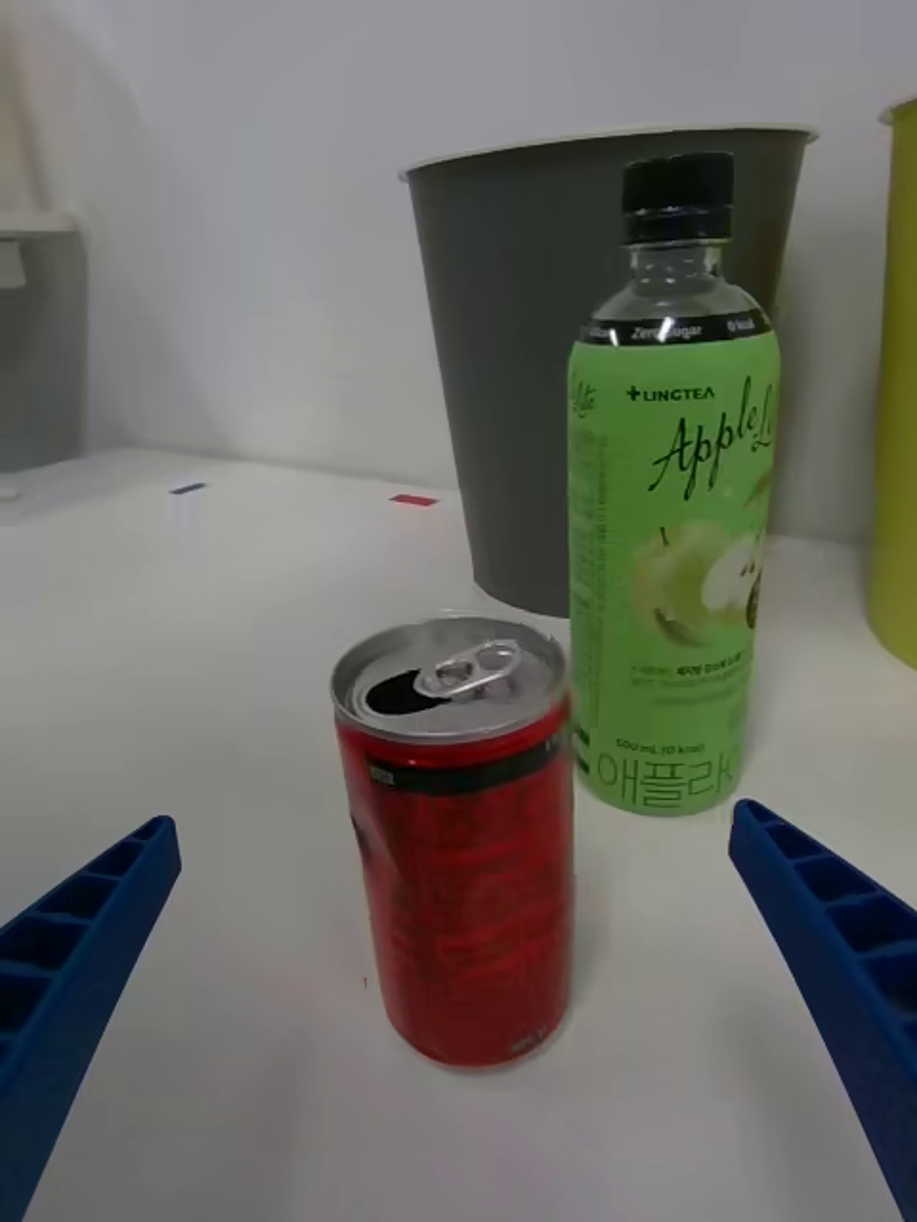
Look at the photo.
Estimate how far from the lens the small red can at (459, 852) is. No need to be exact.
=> 15 cm
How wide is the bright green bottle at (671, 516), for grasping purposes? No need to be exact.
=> 6 cm
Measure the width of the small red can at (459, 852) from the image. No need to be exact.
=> 5 cm
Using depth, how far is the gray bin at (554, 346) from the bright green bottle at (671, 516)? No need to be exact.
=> 16 cm
